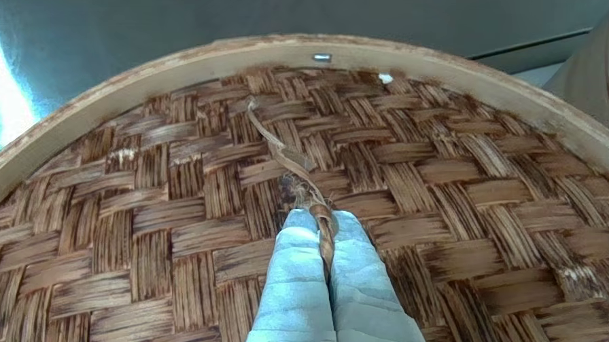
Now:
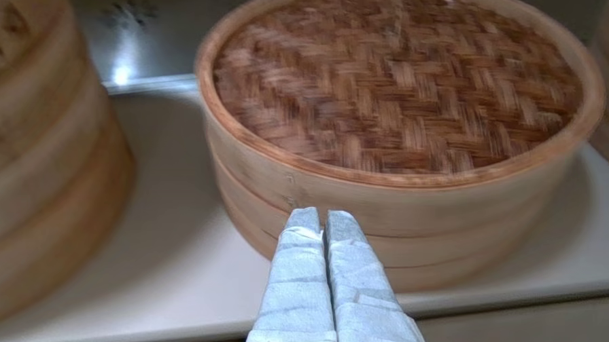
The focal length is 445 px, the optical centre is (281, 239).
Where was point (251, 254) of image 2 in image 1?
out of view
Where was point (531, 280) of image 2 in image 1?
out of view
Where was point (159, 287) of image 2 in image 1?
out of view
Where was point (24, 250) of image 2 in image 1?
out of view
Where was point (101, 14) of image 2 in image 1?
out of view
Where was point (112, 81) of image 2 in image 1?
out of view
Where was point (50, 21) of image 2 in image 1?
out of view
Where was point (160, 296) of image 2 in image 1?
out of view
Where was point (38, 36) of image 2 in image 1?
out of view
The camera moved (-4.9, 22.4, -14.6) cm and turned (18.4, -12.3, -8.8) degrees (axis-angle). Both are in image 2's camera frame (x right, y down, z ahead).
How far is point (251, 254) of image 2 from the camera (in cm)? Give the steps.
In image 1: out of view, so can't triangulate
Estimated depth ≈ 33.8 cm
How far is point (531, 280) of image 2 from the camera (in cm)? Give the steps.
In image 1: out of view, so can't triangulate
Estimated depth ≈ 30.9 cm
